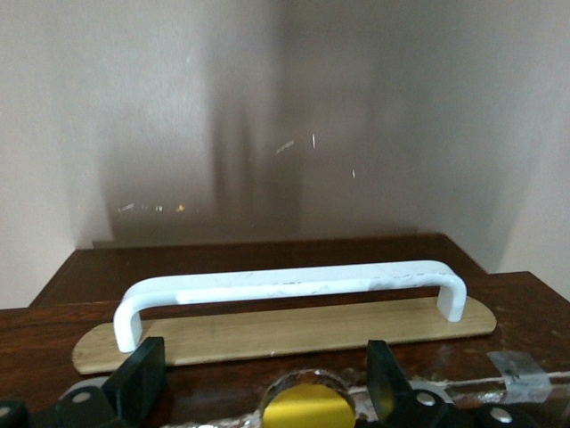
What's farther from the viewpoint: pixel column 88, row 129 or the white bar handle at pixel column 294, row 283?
Pixel column 88, row 129.
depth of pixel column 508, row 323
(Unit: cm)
Around 19.1 cm.
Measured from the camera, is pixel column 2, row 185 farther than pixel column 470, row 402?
Yes.
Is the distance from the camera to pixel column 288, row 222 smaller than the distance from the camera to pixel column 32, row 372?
No.
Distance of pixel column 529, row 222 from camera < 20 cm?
No.
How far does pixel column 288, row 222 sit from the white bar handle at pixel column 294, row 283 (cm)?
Around 16.6 cm.
